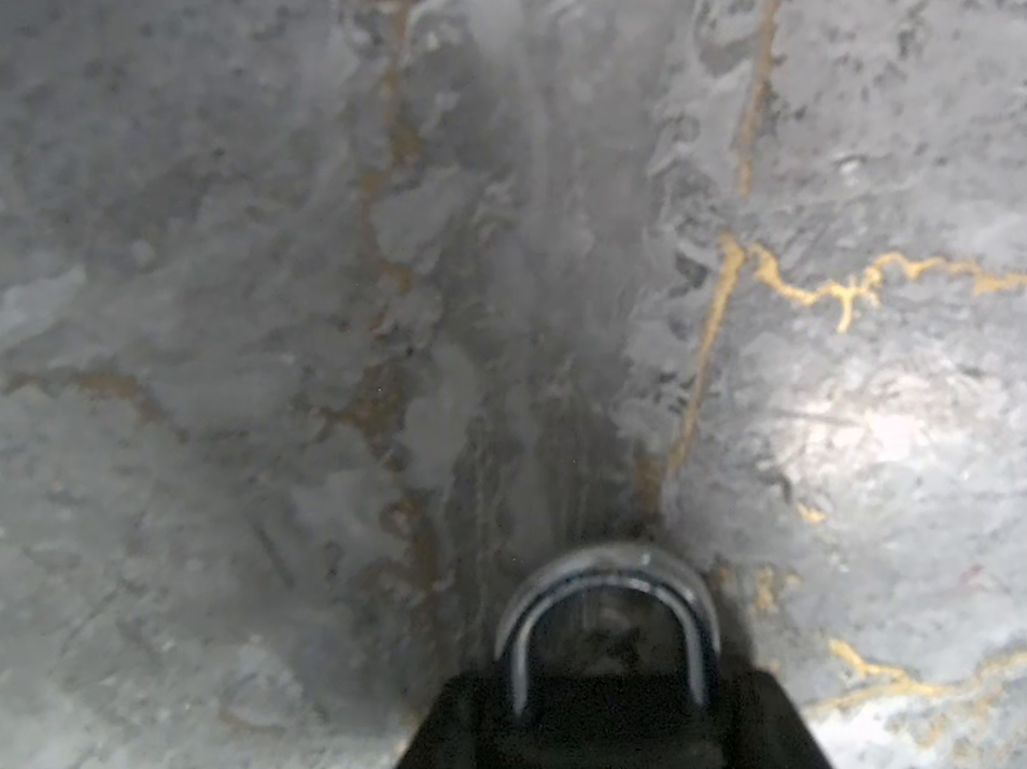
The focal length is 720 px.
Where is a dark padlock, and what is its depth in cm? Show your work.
Location: (607, 743)
Endpoints: (485, 749), (720, 731)
Apparent size = √((720 − 485)² + (749 − 731)²) = 236 px
Real size ≈ 2.8 cm
Depth = focal length × real size ÷ apparent size = 720 × 2.8 ÷ 236 = 8.5 cm
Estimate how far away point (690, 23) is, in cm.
7.4
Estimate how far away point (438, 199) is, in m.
0.077
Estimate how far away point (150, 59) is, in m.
0.072
